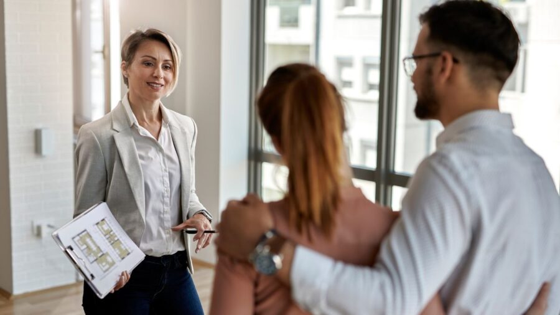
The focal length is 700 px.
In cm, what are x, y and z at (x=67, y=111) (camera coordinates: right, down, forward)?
(-148, -32, 489)

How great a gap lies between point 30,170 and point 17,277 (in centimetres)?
74

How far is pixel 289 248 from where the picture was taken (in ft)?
3.89

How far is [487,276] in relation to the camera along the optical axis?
1306 millimetres

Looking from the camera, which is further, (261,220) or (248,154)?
(248,154)

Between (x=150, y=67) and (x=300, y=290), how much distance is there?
1776mm

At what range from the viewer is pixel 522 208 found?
1306 millimetres

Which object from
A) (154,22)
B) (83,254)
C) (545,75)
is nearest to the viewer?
(83,254)

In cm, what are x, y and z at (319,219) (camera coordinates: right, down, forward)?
(7, 11, 122)

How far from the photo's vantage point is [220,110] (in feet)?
17.4

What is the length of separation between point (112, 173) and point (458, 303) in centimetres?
157

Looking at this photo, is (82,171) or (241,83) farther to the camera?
(241,83)

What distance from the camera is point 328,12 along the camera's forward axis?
497cm

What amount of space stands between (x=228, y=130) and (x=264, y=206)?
13.7ft

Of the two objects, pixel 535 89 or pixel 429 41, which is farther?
pixel 535 89

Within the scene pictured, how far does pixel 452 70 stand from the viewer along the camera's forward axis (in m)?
1.40

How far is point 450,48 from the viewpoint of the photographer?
1.40 meters

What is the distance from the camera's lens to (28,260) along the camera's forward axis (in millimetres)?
4812

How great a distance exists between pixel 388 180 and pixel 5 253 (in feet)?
8.71

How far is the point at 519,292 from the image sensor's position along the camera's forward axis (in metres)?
1.36

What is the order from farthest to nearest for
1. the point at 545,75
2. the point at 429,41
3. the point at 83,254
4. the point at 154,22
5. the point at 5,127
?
the point at 154,22 → the point at 5,127 → the point at 545,75 → the point at 83,254 → the point at 429,41

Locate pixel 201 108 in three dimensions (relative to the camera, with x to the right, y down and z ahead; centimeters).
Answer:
(-60, -38, 543)

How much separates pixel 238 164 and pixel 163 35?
278 centimetres
